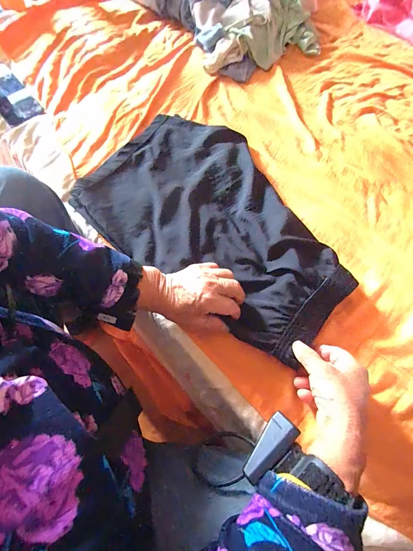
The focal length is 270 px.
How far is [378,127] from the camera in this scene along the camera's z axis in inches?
22.43

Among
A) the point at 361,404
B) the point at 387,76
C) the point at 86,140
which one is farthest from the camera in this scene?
the point at 387,76

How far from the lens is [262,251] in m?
0.425

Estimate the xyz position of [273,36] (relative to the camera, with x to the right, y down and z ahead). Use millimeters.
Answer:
(163, -581, 655)

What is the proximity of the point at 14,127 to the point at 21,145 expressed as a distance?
0.175 ft

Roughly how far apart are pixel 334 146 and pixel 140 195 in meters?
0.397

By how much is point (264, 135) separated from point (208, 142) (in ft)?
0.426

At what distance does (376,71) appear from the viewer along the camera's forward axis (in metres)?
0.663

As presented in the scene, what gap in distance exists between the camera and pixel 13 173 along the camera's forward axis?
0.364m

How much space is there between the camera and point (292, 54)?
675 mm

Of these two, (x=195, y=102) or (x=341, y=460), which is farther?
(x=195, y=102)

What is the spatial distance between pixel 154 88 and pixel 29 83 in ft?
0.881

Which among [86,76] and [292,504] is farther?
[86,76]

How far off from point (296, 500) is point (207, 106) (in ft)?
2.155

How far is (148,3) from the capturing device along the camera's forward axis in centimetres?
69.1

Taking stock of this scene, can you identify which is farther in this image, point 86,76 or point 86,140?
point 86,76

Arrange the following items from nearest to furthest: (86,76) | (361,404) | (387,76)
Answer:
(361,404), (86,76), (387,76)

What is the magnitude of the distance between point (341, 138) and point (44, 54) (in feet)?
2.224

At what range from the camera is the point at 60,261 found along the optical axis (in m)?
0.281

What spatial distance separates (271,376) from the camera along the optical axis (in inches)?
14.38

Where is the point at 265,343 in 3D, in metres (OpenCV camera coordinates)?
(0.078, 0.090, 0.357)

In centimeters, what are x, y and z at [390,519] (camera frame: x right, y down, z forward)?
(21.1, 27.9, 30.8)

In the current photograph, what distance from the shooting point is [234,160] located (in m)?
0.490
